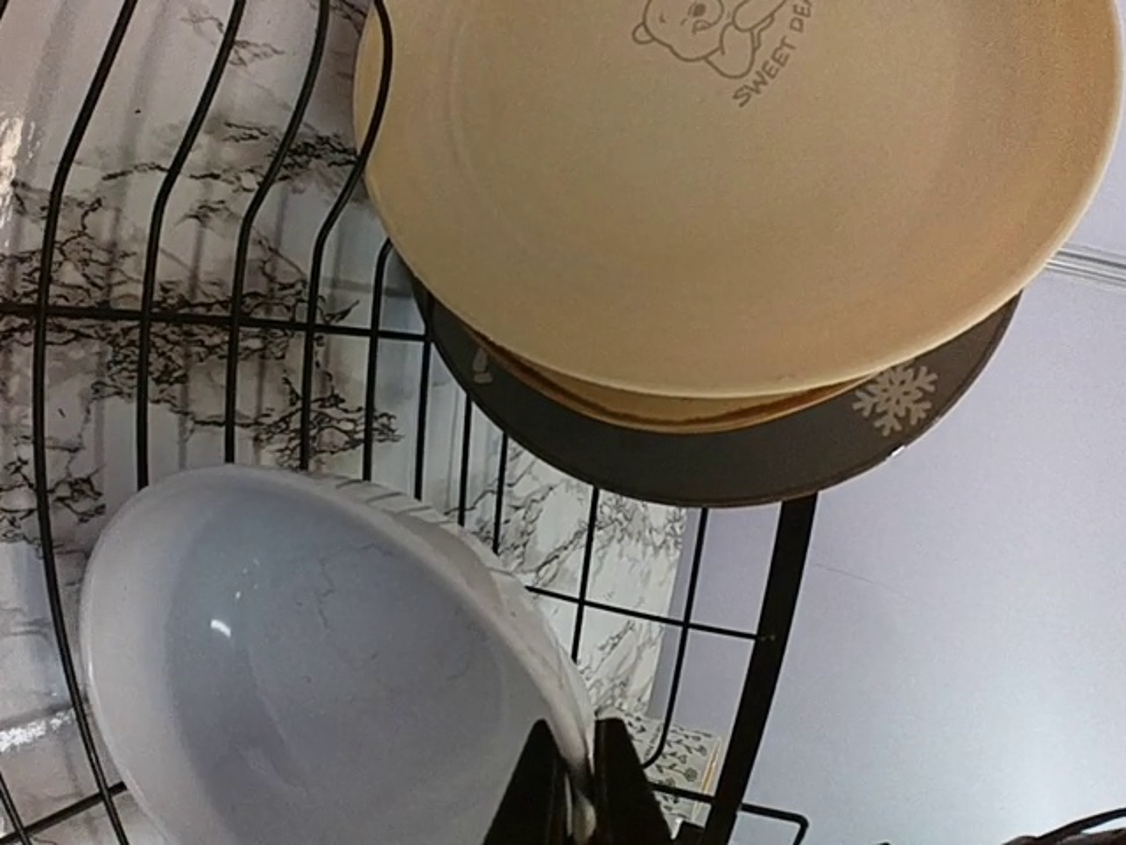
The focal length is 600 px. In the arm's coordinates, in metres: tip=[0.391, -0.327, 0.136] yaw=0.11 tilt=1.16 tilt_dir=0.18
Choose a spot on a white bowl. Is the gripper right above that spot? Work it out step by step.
White bowl: pixel (314, 668)
Where the gripper would land: (273, 619)
Error right in the picture ≈ 0.002 m
Error up in the picture ≈ -0.014 m
Picture right, in the arm's axes = (cos(yaw), sin(yaw)) = (cos(0.11), sin(0.11)) = (0.994, 0.110)
Picture up, in the arm's axes = (-sin(yaw), cos(yaw)) = (-0.110, 0.994)
Move = error right · picture right + error up · picture up = 0.002 · (0.994, 0.110) + (-0.014) · (-0.110, 0.994) = (0.004, -0.014) m
Target = tip + move = (0.391, -0.327) + (0.004, -0.014) = (0.395, -0.341) m
Distance to move = √(0.004² + (-0.014)²) = 0.015 m
Lined up (within 0.02 m)? 0.015 < 0.02, so yes
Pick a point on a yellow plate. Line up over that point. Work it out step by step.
Yellow plate: pixel (674, 198)
Where the gripper would land: (273, 619)
Error right in the picture ≈ 0.080 m
Error up in the picture ≈ 0.089 m
Picture right, in the arm's axes = (cos(yaw), sin(yaw)) = (cos(0.11), sin(0.11)) = (0.994, 0.110)
Picture up, in the arm's axes = (-sin(yaw), cos(yaw)) = (-0.110, 0.994)
Move = error right · picture right + error up · picture up = 0.080 · (0.994, 0.110) + 0.089 · (-0.110, 0.994) = (0.070, 0.097) m
Target = tip + move = (0.391, -0.327) + (0.070, 0.097) = (0.461, -0.230) m
Distance to move = √(0.070² + 0.097²) = 0.120 m
Lined up before moving (within 0.02 m)? 0.120 ≥ 0.02, so no
